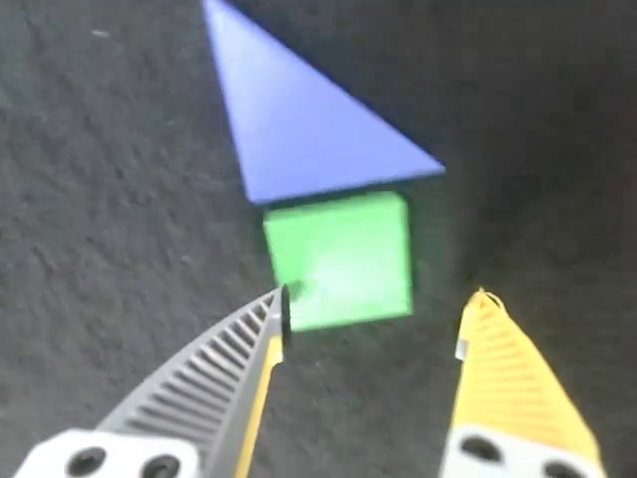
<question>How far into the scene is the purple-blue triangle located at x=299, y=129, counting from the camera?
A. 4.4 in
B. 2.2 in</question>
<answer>A</answer>
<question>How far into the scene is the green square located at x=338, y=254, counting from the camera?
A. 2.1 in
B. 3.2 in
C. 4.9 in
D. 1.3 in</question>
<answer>C</answer>
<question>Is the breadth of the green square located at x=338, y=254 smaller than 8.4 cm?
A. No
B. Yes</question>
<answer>B</answer>
